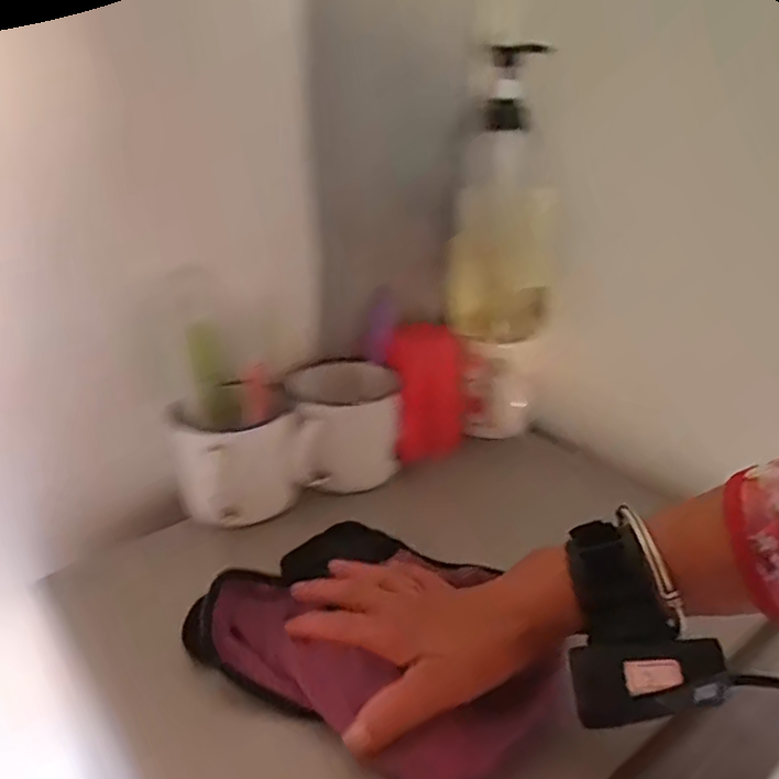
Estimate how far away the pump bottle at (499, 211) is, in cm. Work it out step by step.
Edges: (517, 43), (494, 342)
True size: about 26.1 cm
Size in pixels = sqrt((517 - 494)^2 + (342 - 43)^2) = 300 px
Focal length: about 690 px
Distance from the camera = focal length * true size / size in pixels = 690 * 26.1 / 300 = 60.0 cm
